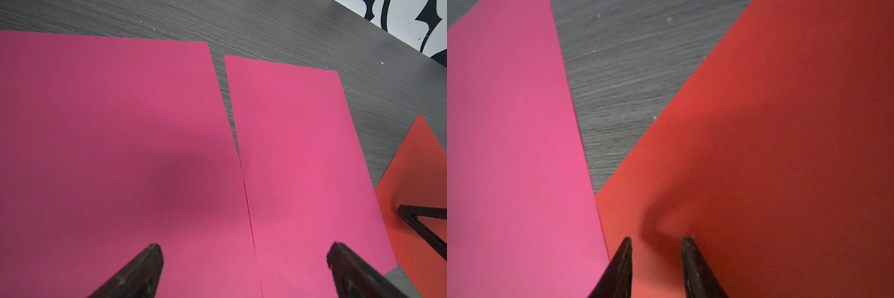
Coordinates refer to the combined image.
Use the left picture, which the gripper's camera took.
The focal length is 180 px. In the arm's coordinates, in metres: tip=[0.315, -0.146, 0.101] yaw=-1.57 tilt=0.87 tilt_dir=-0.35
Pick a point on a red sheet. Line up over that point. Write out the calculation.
Red sheet: pixel (425, 165)
Where the gripper would land: (208, 239)
Offset right in the picture ≈ 0.420 m
Offset up in the picture ≈ 0.108 m
Picture right, in the arm's axes = (cos(yaw), sin(yaw)) = (cos(-1.57), sin(-1.57)) = (0.001, -1.000)
Picture up, in the arm's axes = (-sin(yaw), cos(yaw)) = (1.000, 0.001)
Move = offset right · picture right + offset up · picture up = 0.420 · (0.001, -1.000) + 0.108 · (1.000, 0.001) = (0.108, -0.420) m
Goal = tip + move = (0.315, -0.146) + (0.108, -0.420) = (0.423, -0.566) m
Distance to move = √(0.108² + (-0.420)²) = 0.434 m
Lined up already (within 0.02 m)? 0.434 ≥ 0.02, so no
